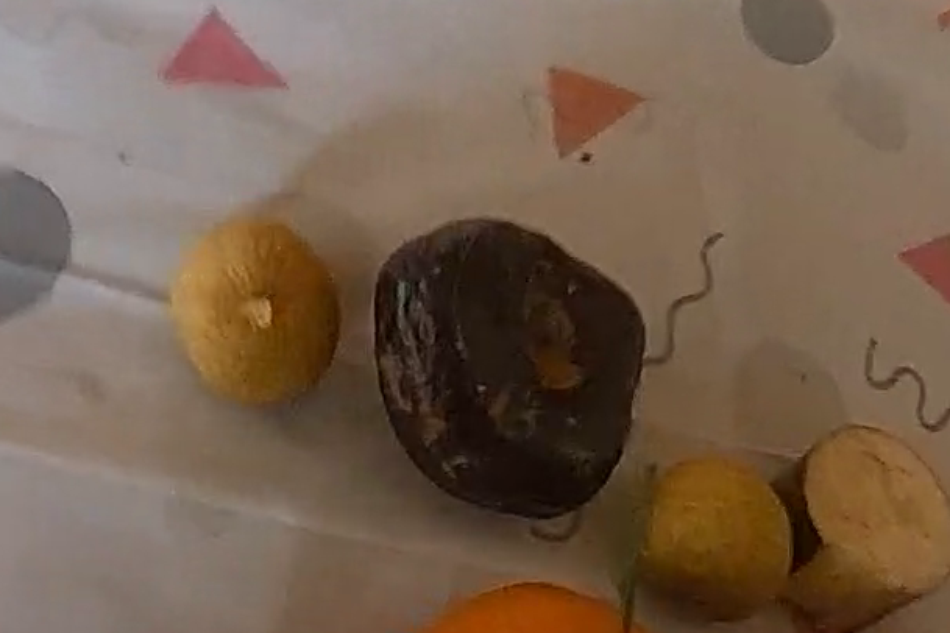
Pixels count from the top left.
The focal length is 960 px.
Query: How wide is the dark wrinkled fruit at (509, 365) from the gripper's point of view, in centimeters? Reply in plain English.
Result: The dark wrinkled fruit at (509, 365) is roughly 4.3 cm across.
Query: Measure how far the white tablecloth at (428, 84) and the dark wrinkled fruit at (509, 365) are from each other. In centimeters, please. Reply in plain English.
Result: The distance from the white tablecloth at (428, 84) to the dark wrinkled fruit at (509, 365) is 8.7 cm.
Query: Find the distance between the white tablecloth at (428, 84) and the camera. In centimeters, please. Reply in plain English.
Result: The camera is separated from the white tablecloth at (428, 84) by 19.9 cm.
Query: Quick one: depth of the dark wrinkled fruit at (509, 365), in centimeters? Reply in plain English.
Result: Relative to the camera, the dark wrinkled fruit at (509, 365) sits at a depth of 14.2 cm.
